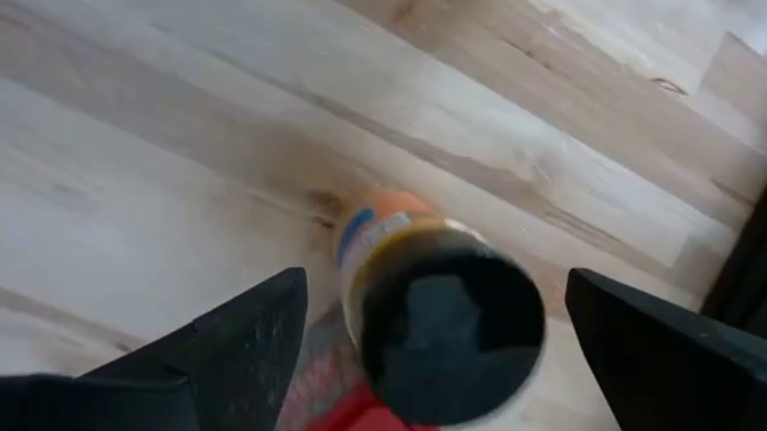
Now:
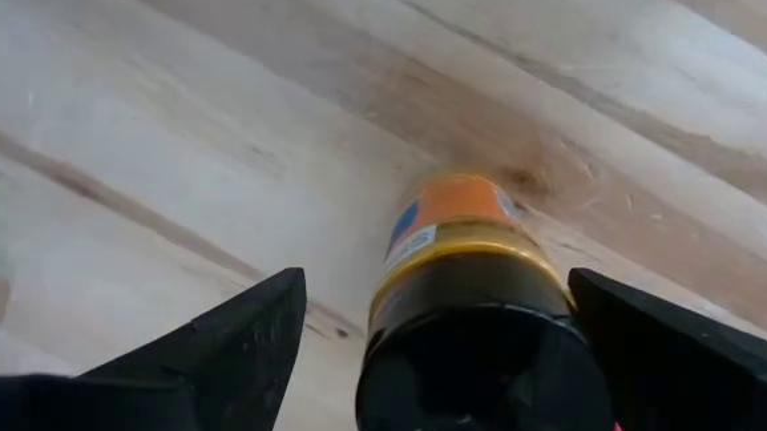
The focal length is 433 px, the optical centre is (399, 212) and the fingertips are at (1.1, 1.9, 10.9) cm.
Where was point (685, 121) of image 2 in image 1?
[451, 147]
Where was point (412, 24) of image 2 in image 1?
[219, 70]
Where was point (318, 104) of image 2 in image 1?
[132, 143]
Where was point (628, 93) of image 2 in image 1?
[406, 126]
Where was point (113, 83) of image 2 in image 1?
out of view
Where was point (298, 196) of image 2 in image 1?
[113, 231]
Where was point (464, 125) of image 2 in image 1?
[274, 156]
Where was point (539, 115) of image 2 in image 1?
[338, 145]
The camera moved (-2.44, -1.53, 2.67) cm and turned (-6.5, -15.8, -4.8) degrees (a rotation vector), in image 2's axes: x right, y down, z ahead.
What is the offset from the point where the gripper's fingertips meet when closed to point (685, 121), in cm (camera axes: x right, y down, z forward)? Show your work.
Same point in image 1: (451, 147)
Lens distortion: small
Without the rotation = (451, 147) rotated by (6.5, 15.8, 4.8) degrees = (591, 99)
Shift in x = 591 - 685 = -94 px
Pixels from centre = 591 - 399 = 192 px
Depth = (focal length * move right - pixels from centre * move ahead) / shift = (433 * (-2.44) - 192 * 2.67) / (-94) = (-1056.52 - 512.64) / (-94) = -1569.16 / (-94) = 16.7 cm
Right of the camera ≈ 11.2 cm
Down from the camera ≈ -3.5 cm
From the fingertips = (right, down, depth) - fingertips = (11.2, -3.5, 16.7) - (1.1, 1.9, 10.9) = (10.1, -5.4, 5.8) cm
Would the fingertips close on that exact spot? no
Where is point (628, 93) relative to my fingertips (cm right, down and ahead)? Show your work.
Same point in image 1: (406, 126)
Lens distortion: small
Without the rotation = (406, 126) rotated by (6.5, 15.8, 4.8) degrees = (541, 74)
Shift in x = 541 - 628 = -87 px
Pixels from centre = 541 - 399 = 142 px
Depth = (focal length * move right - pixels from centre * move ahead) / shift = (433 * (-2.44) - 142 * 2.67) / (-87) = (-1056.52 - 379.14) / (-87) = -1435.66 / (-87) = 16.5 cm
Right of the camera = (x - centre x) * depth / focal length = (628 - 399) * 16.5 / 433 = 8.7 cm
Down from the camera = (y - centre y) * depth / focal length = (93 - 212) * 16.5 / 433 = -4.5 cm
From the fingertips = (right, down, depth) - fingertips = (8.7, -4.5, 16.5) - (1.1, 1.9, 10.9) = (7.6, -6.4, 5.6) cm
Would the fingertips close on that exact spot? no
